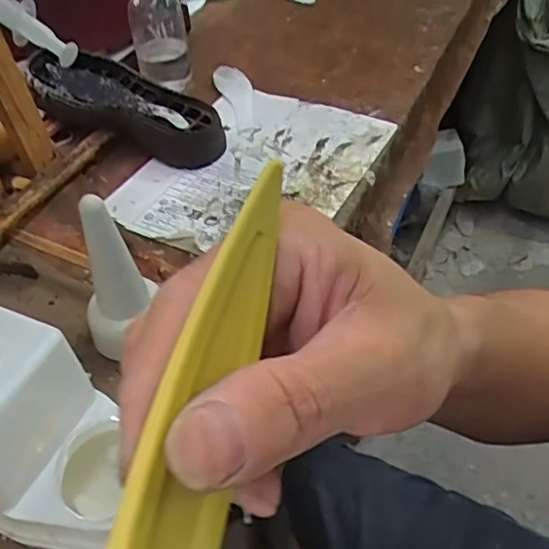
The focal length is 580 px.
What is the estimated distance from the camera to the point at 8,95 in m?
0.61

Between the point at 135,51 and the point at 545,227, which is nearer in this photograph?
the point at 135,51

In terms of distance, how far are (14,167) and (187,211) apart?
0.727ft

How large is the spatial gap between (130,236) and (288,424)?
50.5 centimetres

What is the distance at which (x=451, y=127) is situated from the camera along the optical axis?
1364 mm

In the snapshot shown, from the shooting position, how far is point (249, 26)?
3.019ft

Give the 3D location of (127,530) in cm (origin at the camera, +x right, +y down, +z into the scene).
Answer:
(-3.0, 5.2, 11.7)

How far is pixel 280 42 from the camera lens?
839 mm

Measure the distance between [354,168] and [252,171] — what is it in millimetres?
115

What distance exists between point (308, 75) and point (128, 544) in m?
0.82

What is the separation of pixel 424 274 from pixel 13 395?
1137mm

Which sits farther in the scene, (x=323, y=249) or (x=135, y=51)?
(x=135, y=51)

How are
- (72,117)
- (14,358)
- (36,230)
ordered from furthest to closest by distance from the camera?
(72,117) → (36,230) → (14,358)

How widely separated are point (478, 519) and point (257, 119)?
1.672ft

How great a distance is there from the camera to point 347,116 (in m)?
0.72

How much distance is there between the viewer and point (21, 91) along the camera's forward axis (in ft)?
2.02

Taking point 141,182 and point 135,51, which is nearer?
point 141,182

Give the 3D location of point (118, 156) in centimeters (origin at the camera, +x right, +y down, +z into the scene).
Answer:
(-18.4, -13.9, 68.1)

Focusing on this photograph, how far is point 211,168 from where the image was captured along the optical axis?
0.67m

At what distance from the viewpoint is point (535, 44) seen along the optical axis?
1125 millimetres

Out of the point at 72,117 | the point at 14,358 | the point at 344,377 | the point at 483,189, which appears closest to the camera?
the point at 344,377

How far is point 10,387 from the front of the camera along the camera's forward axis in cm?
35.4

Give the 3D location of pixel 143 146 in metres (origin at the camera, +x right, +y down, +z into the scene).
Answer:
(-0.150, -0.147, 0.664)
